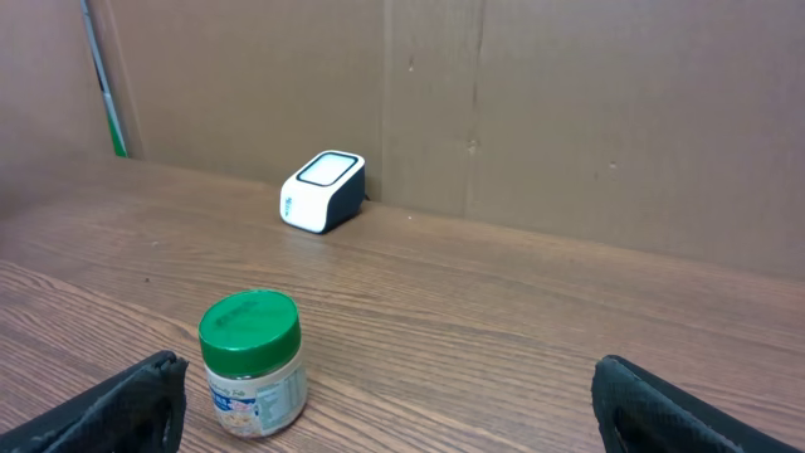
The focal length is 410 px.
* **forward reach from the fingertips to the green-lidded jar at <249, 332> (millimeters):** 139
* **L/R of the green-lidded jar at <249, 332> w.r.t. gripper:** left
